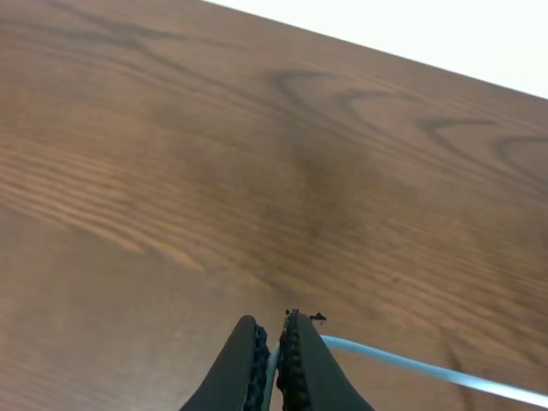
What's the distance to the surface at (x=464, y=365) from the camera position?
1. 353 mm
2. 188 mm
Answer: 1. 353 mm
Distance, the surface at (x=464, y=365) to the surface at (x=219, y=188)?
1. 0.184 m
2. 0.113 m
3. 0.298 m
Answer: 3. 0.298 m
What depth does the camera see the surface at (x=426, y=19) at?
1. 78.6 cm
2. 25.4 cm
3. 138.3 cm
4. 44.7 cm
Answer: 4. 44.7 cm
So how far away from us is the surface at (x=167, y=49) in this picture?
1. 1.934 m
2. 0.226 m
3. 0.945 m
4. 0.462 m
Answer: 4. 0.462 m
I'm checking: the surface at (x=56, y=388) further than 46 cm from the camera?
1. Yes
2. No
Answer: 2. No
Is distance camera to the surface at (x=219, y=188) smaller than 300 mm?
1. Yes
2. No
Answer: 2. No
